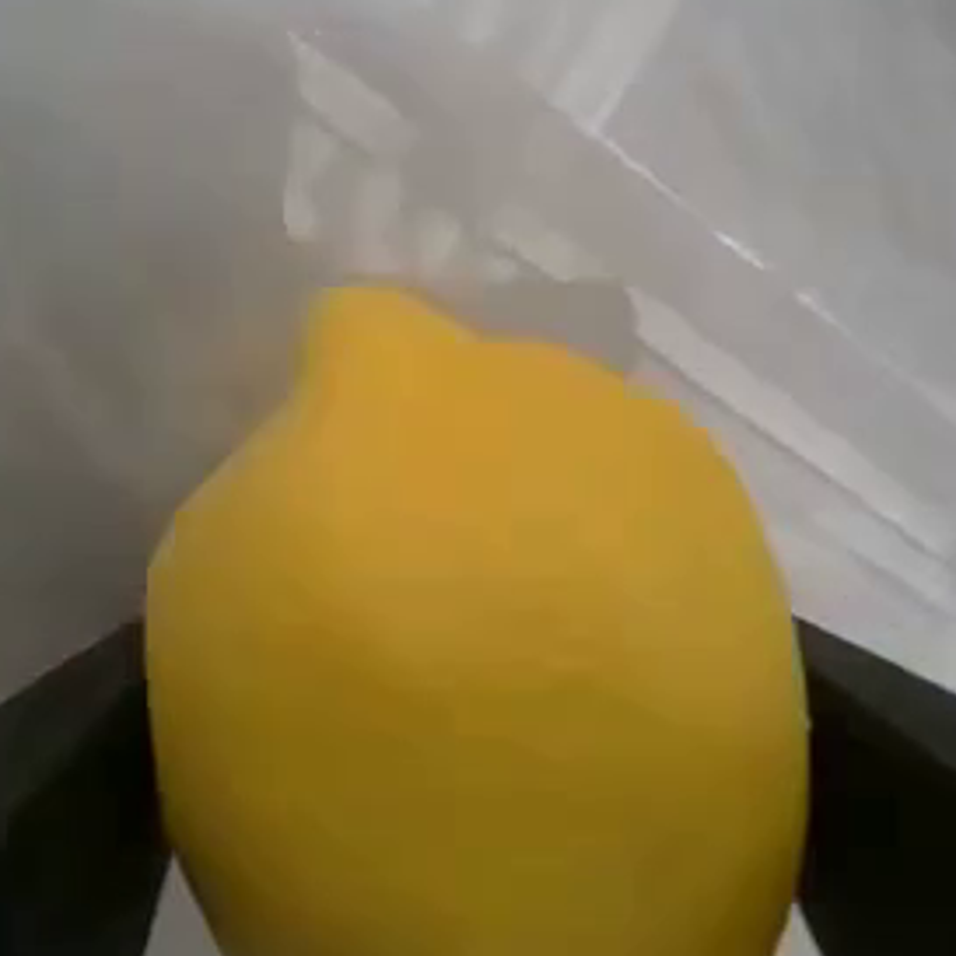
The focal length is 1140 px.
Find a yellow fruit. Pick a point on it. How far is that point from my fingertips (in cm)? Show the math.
Where the fingertips would meet: pixel (453, 668), depth ≈ 10.9 cm
Yellow fruit: pixel (478, 674), depth ≈ 7.6 cm
Ahead = object depth − fingertip depth = 7.6 − 10.9 = -3.3 cm
Right of the fingertips ≈ -0.1 cm
Down from the fingertips ≈ -0.5 cm
Total distance = √(ahead² + right² + down²) = √((-3.3)² + (-0.1)² + (-0.5)²) = 3.3 cm
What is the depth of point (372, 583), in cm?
7.8
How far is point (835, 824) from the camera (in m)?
0.087
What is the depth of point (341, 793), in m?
0.078
